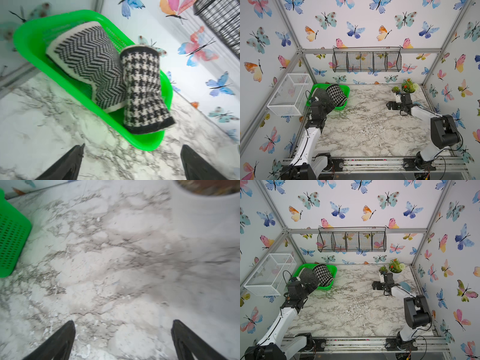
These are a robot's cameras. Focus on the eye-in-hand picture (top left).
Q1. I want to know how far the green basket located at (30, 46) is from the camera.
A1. About 22cm from the camera.

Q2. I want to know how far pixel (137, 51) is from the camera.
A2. About 25cm from the camera.

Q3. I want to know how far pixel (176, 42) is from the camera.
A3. About 39cm from the camera.

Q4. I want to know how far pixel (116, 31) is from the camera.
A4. About 35cm from the camera.

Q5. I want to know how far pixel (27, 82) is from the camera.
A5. About 26cm from the camera.

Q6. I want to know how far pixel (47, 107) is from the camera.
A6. About 26cm from the camera.

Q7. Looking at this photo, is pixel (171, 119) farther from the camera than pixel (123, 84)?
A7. no

